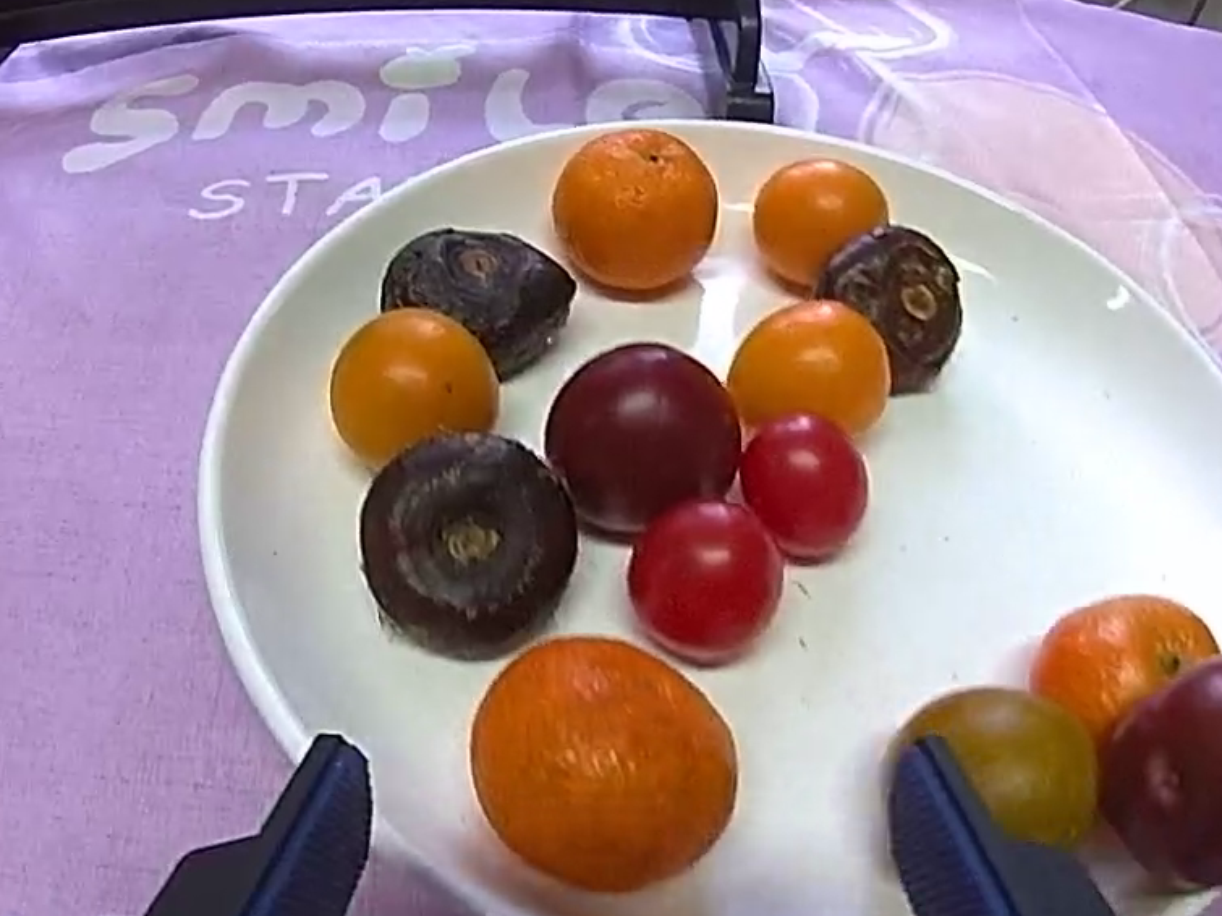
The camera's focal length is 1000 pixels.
Query: Give a pixel on a large orange, and its distance along the optical axis in millimetres.
Result: [602, 763], 146 mm
Query: Give the pixel coordinates of a dark brown fruit.
Result: [468, 544]
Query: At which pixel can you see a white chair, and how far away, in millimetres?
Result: not visible
Query: Give the pixel coordinates of the white plate.
Result: [1096, 479]
Query: Point to a dark plum.
Result: [643, 439]
